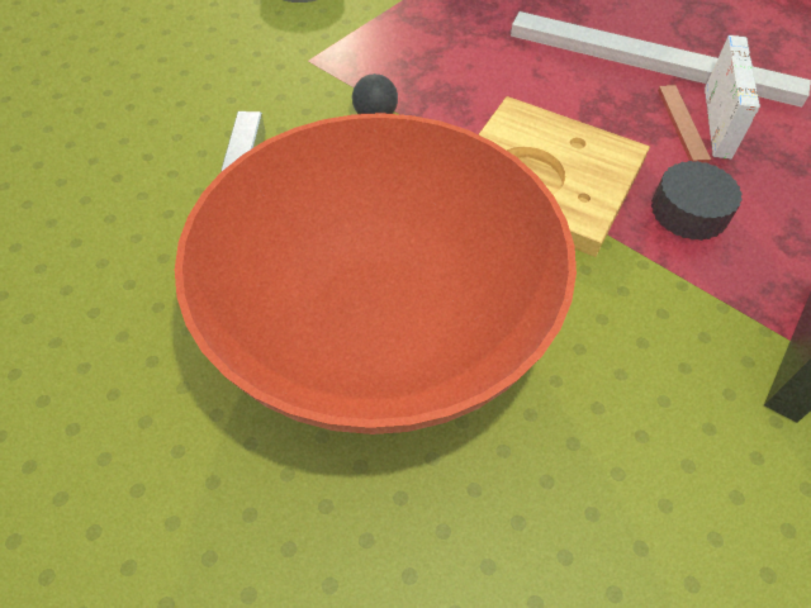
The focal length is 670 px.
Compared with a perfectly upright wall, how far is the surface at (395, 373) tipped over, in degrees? 86°
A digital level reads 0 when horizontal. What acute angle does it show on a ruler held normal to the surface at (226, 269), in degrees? 33°
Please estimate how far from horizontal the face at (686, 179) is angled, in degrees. 0°
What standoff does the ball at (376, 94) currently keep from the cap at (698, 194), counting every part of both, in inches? 6in
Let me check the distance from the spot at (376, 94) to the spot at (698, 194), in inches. 7in
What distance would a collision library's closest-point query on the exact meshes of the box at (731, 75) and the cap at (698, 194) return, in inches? 1in
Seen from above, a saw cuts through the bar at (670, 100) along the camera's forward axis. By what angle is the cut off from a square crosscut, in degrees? 86°
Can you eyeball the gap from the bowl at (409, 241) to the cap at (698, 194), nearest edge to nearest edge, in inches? 3in
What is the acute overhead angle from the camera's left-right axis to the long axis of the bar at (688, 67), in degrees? 22°
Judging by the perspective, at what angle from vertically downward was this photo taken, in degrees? 35°
